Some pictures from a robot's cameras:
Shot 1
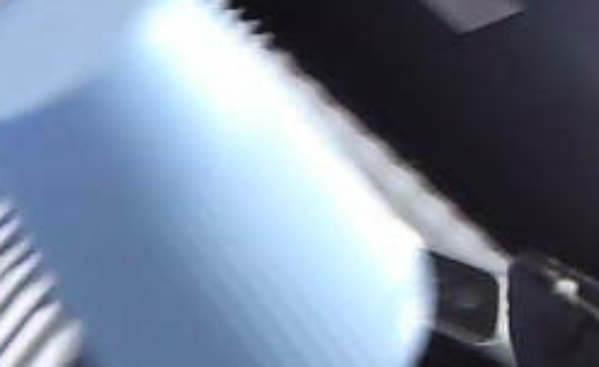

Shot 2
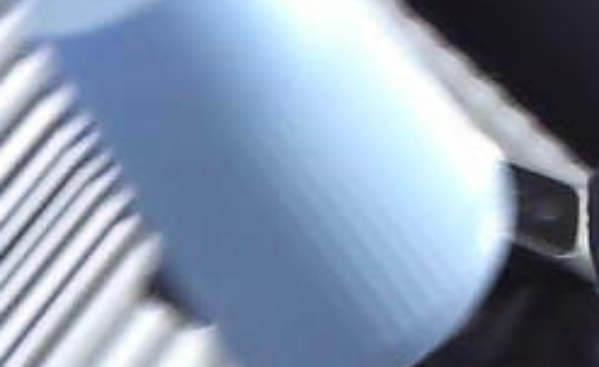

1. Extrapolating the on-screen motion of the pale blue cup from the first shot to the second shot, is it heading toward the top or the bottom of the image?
the top
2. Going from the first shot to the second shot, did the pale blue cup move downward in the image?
no
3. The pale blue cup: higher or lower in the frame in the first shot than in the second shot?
lower
